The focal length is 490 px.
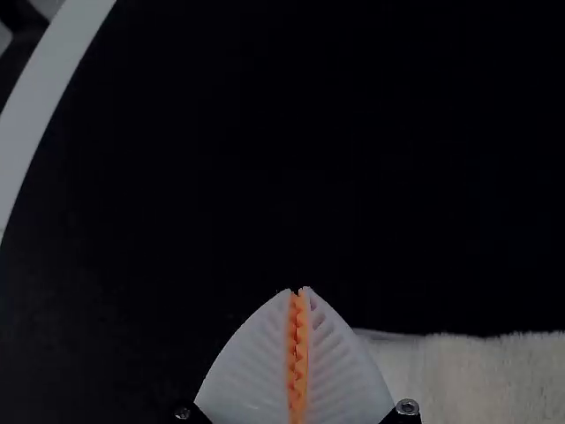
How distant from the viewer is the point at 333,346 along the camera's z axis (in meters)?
0.118

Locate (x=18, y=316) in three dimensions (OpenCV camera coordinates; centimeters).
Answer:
(-26.0, 9.2, 39.3)

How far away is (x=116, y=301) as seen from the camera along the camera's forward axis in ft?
1.137

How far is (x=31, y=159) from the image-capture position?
0.479 m

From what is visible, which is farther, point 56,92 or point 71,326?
point 56,92

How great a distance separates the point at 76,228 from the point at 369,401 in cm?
35.6

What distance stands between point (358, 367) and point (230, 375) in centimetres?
3.1

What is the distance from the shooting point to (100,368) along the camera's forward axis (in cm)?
33.1

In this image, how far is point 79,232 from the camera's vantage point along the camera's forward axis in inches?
15.40

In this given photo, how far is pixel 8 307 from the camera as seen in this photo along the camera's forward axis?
15.95 inches

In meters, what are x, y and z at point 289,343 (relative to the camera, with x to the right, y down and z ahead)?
(0.000, 0.031, 0.120)

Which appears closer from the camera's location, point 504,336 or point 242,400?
point 242,400

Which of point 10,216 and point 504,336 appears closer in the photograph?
point 504,336

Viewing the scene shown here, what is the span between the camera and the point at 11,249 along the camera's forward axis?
17.11 inches

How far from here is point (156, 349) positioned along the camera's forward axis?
0.317 m

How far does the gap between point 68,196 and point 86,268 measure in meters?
0.086

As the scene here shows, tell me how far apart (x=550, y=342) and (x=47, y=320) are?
38.6 cm

